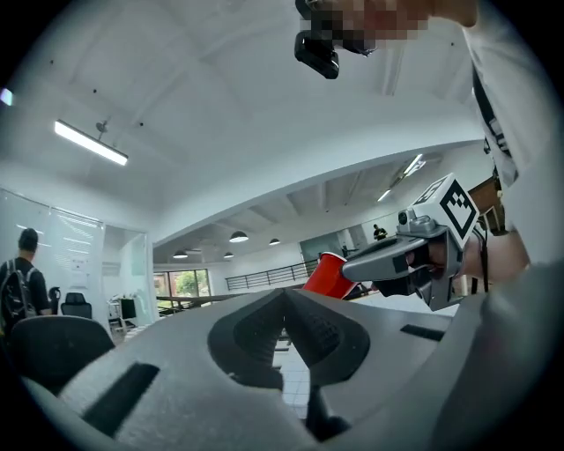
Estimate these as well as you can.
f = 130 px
Looking at point x=373, y=207 and point x=163, y=268, what sits nearer the lens is point x=163, y=268.
Looking at point x=351, y=239 and point x=330, y=177, what sits nearer the lens is point x=330, y=177.
Looking through the camera, point x=348, y=135 is about 1.52 meters away.
Measured from the camera, point x=278, y=100 is 1.73 meters away.
Along the camera's viewing axis, point x=210, y=216 is 1.85 meters out.
